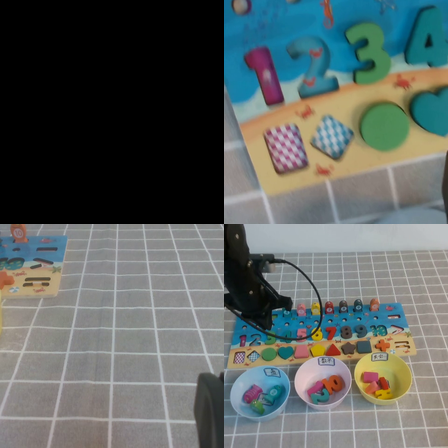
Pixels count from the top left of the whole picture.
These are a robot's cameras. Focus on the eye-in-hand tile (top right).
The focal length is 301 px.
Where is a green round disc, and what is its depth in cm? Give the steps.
Pixel: (385, 126)
Edge pixels: (359, 126), (409, 126)
Apparent size = 409 - 359 = 50 px
Real size ≈ 3.4 cm
Depth = focal length × real size / apparent size = 301 × 3.4 / 50 = 20.5 cm
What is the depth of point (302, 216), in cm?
22.8
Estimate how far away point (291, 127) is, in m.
0.209
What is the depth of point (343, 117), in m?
0.209
